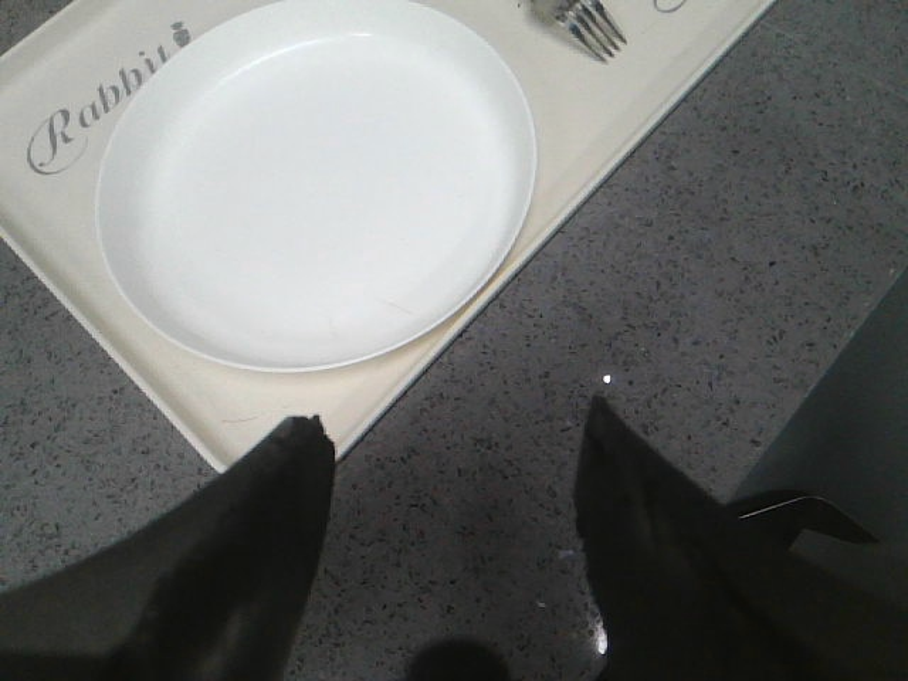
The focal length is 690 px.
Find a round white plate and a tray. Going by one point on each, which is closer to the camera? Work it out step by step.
Round white plate: pixel (317, 180), depth ≈ 30.7 cm
Tray: pixel (71, 77), depth ≈ 34.7 cm
Depths: 30.7 < 34.7
Closer to the camera: round white plate
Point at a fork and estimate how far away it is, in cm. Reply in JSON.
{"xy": [593, 34], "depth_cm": 32.3}
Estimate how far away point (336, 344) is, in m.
0.273
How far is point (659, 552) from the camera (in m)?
0.088
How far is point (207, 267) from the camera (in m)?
0.294
